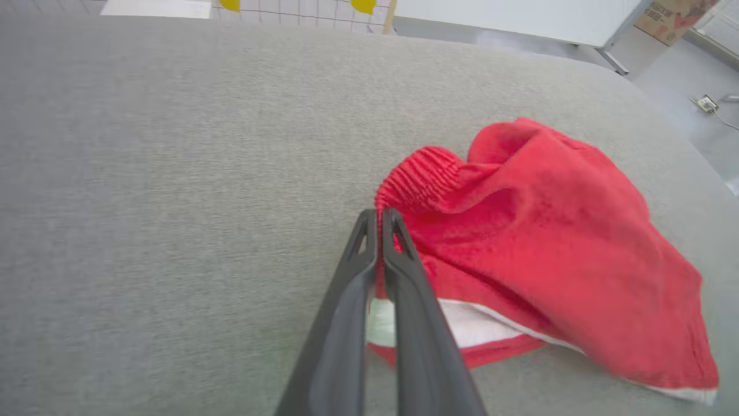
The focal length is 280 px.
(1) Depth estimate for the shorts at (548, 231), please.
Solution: 155 mm
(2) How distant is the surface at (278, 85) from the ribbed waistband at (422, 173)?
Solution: 153 mm
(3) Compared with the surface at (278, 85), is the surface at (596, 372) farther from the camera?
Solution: no
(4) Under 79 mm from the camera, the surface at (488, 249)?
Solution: no
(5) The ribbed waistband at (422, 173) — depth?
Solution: 162 mm
